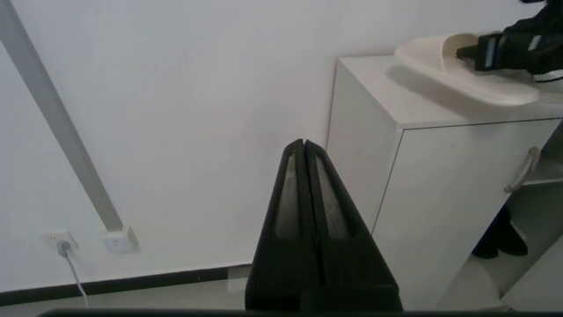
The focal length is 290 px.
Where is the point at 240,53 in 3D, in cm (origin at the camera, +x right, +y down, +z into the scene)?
(-7.0, -19.6, 50.9)

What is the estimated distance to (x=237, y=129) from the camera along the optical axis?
0.603m

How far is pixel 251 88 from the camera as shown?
0.552 meters

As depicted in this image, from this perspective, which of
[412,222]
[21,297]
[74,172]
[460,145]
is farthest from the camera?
[21,297]

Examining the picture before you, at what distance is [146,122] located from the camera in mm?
564

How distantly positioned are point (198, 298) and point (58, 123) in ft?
2.044

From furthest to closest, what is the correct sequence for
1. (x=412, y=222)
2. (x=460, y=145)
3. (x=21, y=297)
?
(x=21, y=297), (x=412, y=222), (x=460, y=145)

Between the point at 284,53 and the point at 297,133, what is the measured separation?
0.176 m

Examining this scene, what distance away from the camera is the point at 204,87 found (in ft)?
1.765

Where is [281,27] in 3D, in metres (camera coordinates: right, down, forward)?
(0.004, -0.234, 0.492)

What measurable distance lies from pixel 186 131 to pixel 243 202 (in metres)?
0.244

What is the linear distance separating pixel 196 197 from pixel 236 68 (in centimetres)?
34.0

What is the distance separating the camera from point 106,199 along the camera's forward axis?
0.665m

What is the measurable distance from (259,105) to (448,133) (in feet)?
1.119

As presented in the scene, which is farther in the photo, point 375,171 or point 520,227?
point 520,227

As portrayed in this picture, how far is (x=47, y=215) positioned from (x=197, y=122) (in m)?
0.445

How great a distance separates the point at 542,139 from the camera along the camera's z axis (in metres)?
0.402

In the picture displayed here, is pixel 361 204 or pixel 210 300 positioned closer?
pixel 361 204

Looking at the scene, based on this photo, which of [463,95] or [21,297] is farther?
[21,297]

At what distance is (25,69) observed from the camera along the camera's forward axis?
473 mm

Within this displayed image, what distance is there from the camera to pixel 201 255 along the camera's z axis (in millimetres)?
856

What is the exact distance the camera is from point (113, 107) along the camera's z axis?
1.761 ft

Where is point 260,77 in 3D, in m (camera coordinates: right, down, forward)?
(-0.036, -0.161, 0.542)
